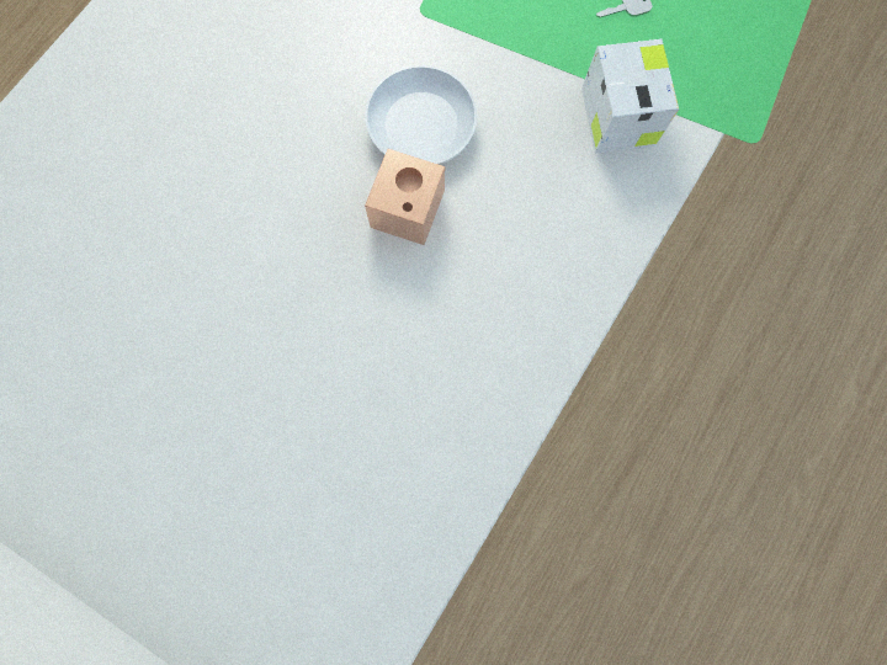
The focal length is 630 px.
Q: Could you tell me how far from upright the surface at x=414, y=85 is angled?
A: ~57°
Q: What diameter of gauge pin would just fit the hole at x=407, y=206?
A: ~0.9 centimeters
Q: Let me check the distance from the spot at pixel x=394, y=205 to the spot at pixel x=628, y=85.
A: ~24.2 centimeters
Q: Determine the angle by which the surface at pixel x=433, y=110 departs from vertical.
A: ~90°
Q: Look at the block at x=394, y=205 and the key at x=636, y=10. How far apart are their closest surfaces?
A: ~25.9 centimeters
